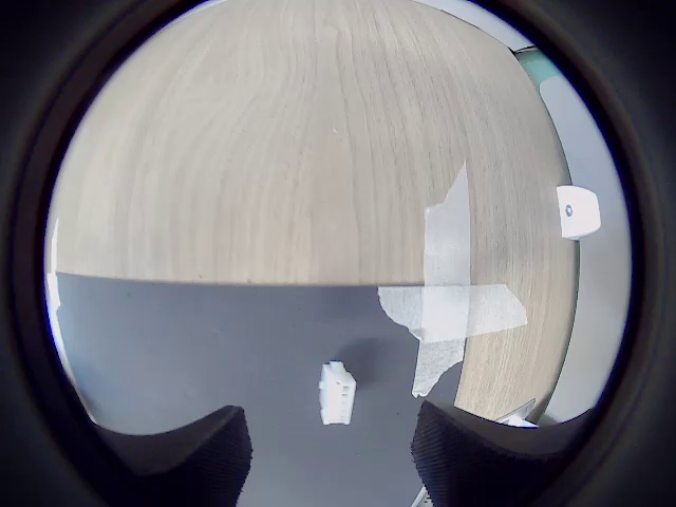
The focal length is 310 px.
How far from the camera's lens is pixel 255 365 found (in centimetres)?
13.6

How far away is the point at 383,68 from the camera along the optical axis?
144 millimetres

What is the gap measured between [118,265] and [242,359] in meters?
0.096

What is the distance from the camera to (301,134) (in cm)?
13.7

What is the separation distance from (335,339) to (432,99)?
0.151 metres

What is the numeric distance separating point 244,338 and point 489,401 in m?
0.169

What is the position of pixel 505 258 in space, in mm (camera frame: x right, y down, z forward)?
(101, -2, 158)

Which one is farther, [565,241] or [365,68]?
[565,241]

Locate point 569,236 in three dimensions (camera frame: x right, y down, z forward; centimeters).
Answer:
(19.0, -2.1, 16.1)

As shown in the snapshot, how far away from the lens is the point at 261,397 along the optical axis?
5.36 inches

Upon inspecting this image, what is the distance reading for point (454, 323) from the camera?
152mm

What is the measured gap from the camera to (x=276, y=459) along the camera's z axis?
0.137 metres

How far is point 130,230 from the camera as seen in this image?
0.123 m

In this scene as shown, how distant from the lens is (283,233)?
0.450ft

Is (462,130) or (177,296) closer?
(177,296)

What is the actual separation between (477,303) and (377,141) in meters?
0.106

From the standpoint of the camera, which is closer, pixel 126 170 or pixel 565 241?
pixel 126 170

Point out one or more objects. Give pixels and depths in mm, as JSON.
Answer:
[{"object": "terminal", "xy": [336, 394], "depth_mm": 120}]
